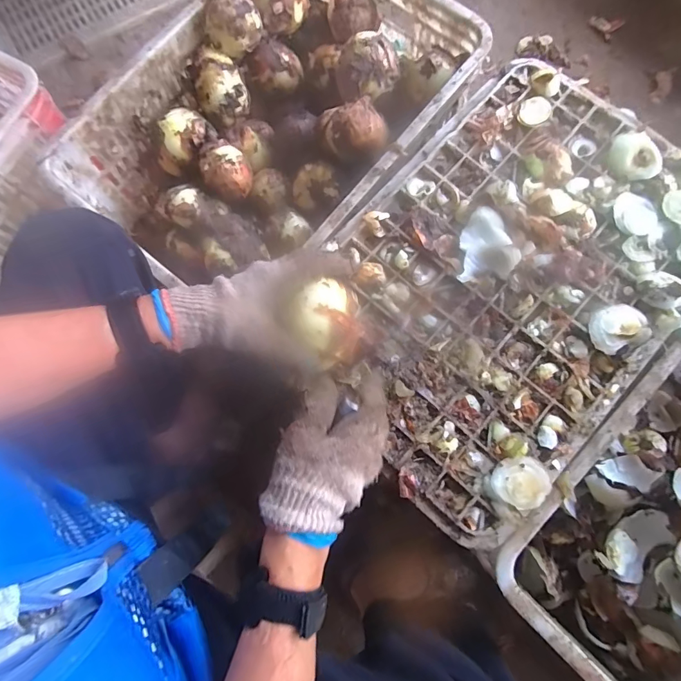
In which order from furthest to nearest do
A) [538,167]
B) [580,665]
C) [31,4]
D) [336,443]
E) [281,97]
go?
[31,4] > [281,97] > [538,167] > [580,665] > [336,443]

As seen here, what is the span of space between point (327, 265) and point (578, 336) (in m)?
0.287

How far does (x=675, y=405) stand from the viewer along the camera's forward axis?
0.627 meters

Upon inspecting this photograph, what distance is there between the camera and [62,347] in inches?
11.56

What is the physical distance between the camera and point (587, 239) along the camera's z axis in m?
0.461

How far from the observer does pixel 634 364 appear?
42.3 centimetres

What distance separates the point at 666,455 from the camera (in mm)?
580

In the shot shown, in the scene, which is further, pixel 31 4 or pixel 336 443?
pixel 31 4

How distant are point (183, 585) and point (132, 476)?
0.120 metres

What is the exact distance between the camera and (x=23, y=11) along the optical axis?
2.963 feet

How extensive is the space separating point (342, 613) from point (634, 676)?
1.383 ft

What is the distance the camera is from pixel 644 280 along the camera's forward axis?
441mm

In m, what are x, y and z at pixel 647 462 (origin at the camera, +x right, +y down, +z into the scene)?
(0.445, 0.176, 0.576)

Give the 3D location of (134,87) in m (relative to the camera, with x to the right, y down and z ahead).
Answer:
(-0.271, -0.332, 0.556)

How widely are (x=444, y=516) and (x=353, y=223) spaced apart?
334 millimetres

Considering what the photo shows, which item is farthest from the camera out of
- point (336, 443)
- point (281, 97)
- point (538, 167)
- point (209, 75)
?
point (281, 97)

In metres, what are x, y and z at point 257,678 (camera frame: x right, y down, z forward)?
(-0.053, 0.216, 0.260)

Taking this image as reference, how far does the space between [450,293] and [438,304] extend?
18 mm

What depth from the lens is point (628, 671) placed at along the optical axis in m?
0.562

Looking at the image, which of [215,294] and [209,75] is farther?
[209,75]

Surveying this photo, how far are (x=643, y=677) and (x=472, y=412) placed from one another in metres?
0.507

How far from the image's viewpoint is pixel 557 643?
38.4cm

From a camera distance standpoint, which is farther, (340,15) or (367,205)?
(340,15)
